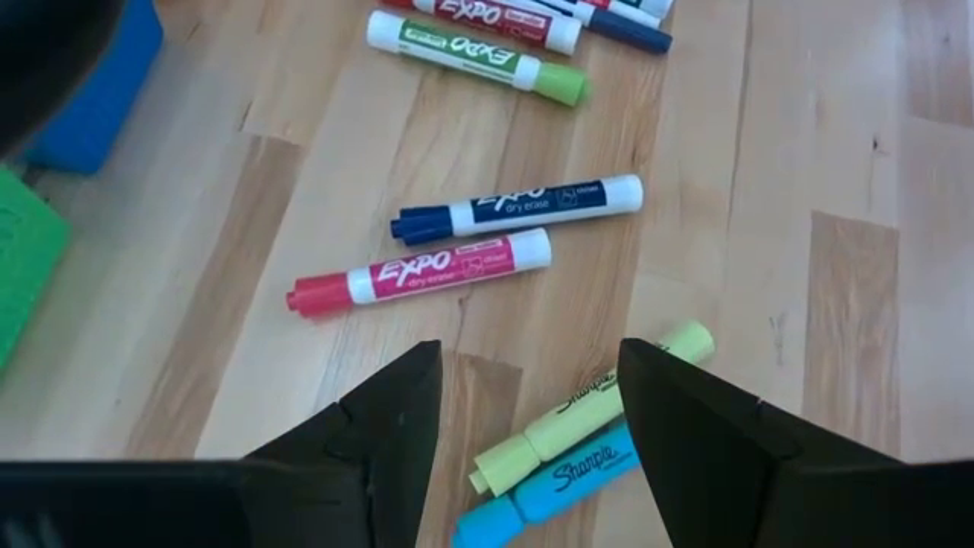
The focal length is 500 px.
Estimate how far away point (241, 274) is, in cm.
23.4
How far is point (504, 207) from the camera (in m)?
0.231
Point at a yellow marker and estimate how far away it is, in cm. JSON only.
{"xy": [592, 410], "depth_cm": 20.8}
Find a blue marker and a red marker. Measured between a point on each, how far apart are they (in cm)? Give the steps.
Blue marker: pixel (518, 204), depth: about 23.2 cm
Red marker: pixel (423, 273), depth: about 22.1 cm
Difference in the image plane: about 5.4 cm
Depth difference = 23.2 - 22.1 = 1.1 cm
Total distance = sqrt(difference in the image plane^2 + depth difference^2) = sqrt(5.4^2 + 1.1^2) = 5.5 cm
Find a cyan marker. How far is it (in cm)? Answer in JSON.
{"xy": [544, 486], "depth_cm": 19.9}
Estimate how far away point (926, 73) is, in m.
0.285
